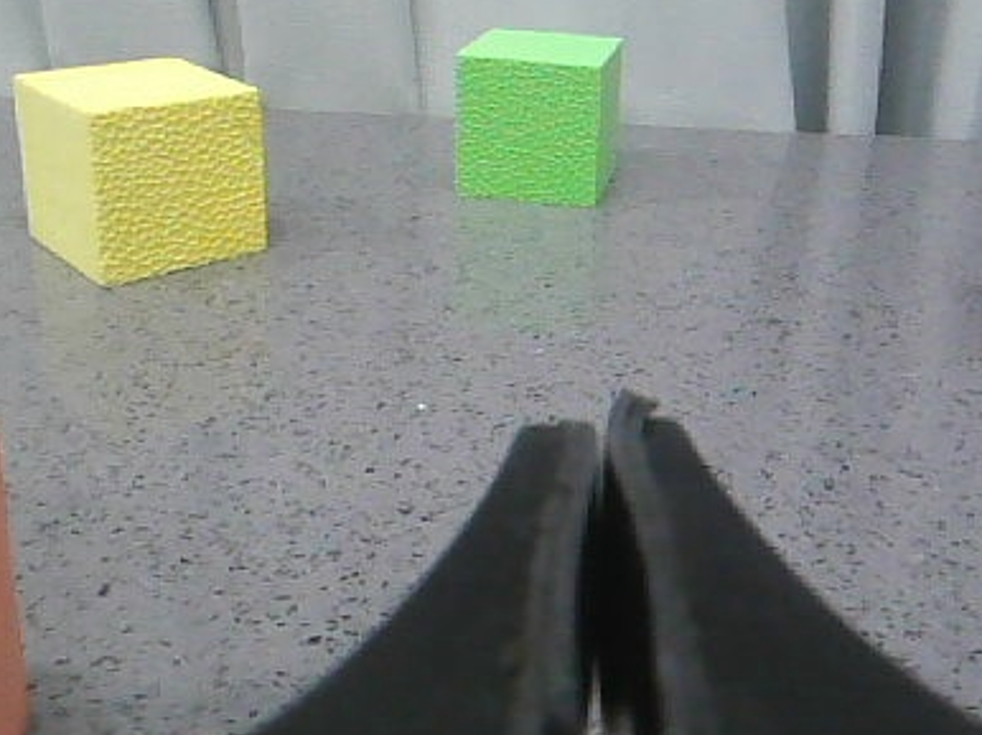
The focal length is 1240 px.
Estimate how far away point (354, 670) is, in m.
0.074
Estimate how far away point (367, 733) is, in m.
0.066
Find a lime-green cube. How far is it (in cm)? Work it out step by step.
Pixel: (535, 141)
Edges: (535, 198), (541, 30)
Apparent span = sqrt((541 - 535)^2 + (198 - 30)^2) = 168 px
Physical span ≈ 7.5 cm
Distance = focal length * physical span / apparent span = 1240 * 7.5 / 168 = 55.4 cm
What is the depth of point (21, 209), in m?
0.485
